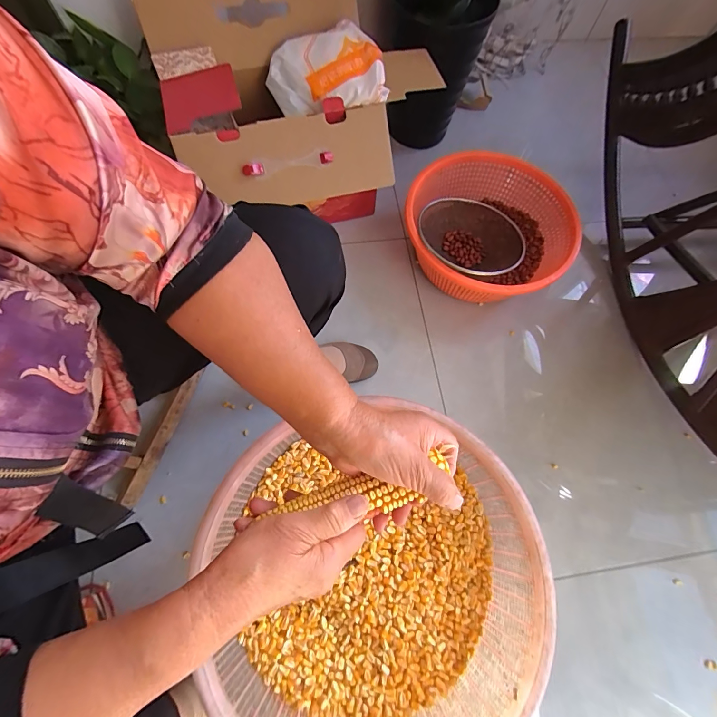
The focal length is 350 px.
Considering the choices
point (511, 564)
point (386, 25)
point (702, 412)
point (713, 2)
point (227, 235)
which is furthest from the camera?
point (713, 2)

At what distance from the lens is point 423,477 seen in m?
0.27

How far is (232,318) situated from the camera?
0.26m

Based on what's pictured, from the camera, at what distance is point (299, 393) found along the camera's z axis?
271 mm

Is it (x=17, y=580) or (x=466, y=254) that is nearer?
(x=17, y=580)

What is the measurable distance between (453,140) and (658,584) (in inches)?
51.71

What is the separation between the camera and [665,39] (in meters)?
0.94

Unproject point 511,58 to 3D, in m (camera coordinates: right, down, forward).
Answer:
(0.441, -0.859, 1.026)

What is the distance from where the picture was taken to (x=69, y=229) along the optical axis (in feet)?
0.63

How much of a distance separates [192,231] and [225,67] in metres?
0.57

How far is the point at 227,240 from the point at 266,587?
0.805 feet

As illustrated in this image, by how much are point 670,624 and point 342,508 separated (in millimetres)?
729

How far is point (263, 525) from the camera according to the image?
249 mm

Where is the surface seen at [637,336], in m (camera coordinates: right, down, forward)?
(0.592, -0.045, 0.744)

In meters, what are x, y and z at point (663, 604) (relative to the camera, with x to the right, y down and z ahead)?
(0.539, 0.435, 0.610)

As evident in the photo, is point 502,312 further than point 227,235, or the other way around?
point 502,312

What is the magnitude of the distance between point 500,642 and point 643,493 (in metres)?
0.49

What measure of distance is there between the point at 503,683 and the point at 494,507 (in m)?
0.16

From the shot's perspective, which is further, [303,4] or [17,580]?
[303,4]

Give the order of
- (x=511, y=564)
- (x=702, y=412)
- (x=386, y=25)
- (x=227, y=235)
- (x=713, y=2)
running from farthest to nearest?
(x=713, y=2) > (x=386, y=25) > (x=702, y=412) > (x=511, y=564) > (x=227, y=235)

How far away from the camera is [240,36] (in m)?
0.65

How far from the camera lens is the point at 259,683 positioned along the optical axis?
0.36m

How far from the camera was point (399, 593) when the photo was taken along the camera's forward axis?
397 millimetres
